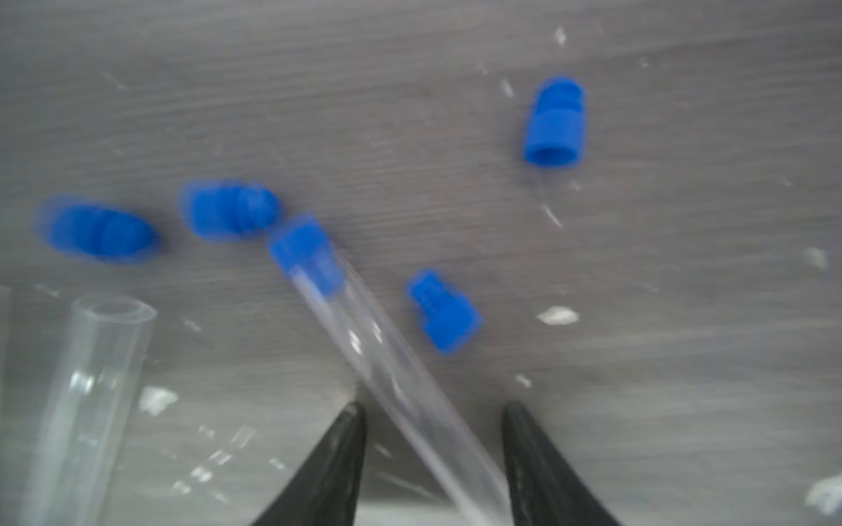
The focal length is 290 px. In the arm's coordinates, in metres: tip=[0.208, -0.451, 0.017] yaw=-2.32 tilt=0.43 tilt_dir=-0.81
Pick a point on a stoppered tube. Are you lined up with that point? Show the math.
Stoppered tube: pixel (387, 378)
Going straight down, the gripper lands at: (425, 419)
Offset right in the image ≈ -0.012 m
Offset up in the image ≈ 0.013 m
Image right, in the arm's axes = (cos(yaw), sin(yaw)) = (cos(-2.32), sin(-2.32)) = (-0.681, -0.732)
Image up, in the arm's axes = (-sin(yaw), cos(yaw)) = (0.732, -0.681)
Move = offset right · image right + offset up · image up = -0.012 · (-0.681, -0.732) + 0.013 · (0.732, -0.681) = (0.018, 0.000) m
New position = tip + move = (0.208, -0.451) + (0.018, 0.000) = (0.226, -0.451) m
Distance to move = √(0.018² + 0.000²) = 0.018 m
Lined up (within 0.02 m)? 0.018 < 0.02, so yes
